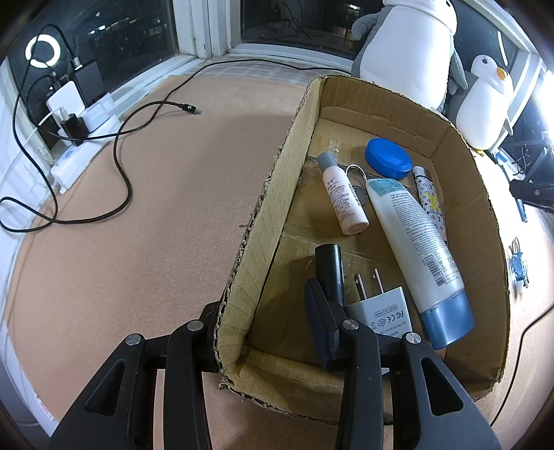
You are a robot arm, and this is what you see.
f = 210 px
Under 0.026 meters from the camera, pixel (x=398, y=377)? Answer yes or no.
no
Tell me how far into the scene pixel (x=170, y=134) sits, measured from the camera. Give it in m.
0.207
in the picture how much farther away pixel (x=309, y=330) is than pixel (x=251, y=371)
Give it in m.
0.034
